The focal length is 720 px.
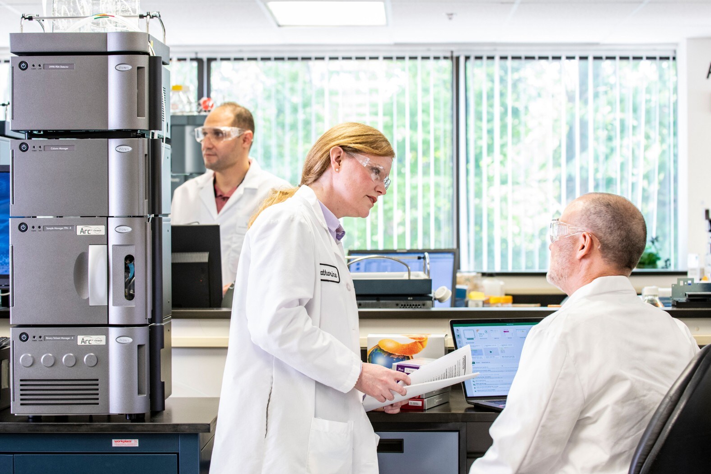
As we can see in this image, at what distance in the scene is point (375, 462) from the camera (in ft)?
5.54

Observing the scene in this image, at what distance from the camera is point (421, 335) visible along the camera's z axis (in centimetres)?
210

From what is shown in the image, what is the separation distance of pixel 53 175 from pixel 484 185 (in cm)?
424

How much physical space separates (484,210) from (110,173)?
419 cm

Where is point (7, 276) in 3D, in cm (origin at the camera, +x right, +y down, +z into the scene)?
(-102, 11, 211)

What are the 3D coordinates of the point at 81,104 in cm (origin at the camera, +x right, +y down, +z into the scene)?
(-66, -32, 172)

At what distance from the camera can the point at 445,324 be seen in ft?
8.05

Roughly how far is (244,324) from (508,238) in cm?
420

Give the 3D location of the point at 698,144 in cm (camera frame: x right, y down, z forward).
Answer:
(253, -68, 535)

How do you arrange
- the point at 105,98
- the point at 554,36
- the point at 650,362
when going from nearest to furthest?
the point at 650,362, the point at 105,98, the point at 554,36

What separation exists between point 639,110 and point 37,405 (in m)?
4.98

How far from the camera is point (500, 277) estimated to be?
214 inches

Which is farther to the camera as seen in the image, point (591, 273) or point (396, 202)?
point (396, 202)

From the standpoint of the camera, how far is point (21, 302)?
68.9 inches

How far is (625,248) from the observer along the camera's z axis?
5.00ft

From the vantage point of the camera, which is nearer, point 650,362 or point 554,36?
point 650,362

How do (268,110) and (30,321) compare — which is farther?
(268,110)

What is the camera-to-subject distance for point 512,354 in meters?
2.03

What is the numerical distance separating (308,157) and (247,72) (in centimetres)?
402

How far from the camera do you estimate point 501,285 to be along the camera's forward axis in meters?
4.22

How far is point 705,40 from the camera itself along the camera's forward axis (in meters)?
5.29

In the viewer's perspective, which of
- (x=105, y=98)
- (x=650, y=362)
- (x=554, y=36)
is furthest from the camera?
(x=554, y=36)

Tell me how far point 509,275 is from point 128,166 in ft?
13.5
